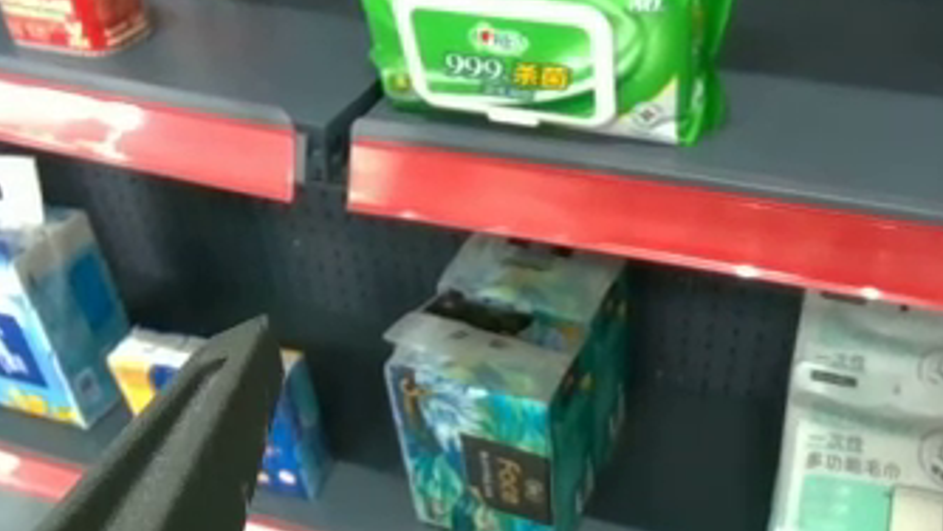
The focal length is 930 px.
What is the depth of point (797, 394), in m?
0.761
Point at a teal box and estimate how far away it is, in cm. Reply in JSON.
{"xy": [503, 399], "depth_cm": 65.3}
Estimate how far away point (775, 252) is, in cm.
46.3
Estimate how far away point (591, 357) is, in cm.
71.5
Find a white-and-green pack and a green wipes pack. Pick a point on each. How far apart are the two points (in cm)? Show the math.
White-and-green pack: pixel (890, 487), depth ≈ 72.1 cm
Green wipes pack: pixel (532, 18), depth ≈ 44.4 cm
Difference in the image plane ≈ 36.6 cm
Depth difference = 72.1 − 44.4 = 27.7 cm
Distance = √(difference in the image plane² + depth difference²) = √(36.6² + 27.7²) = 45.9 cm
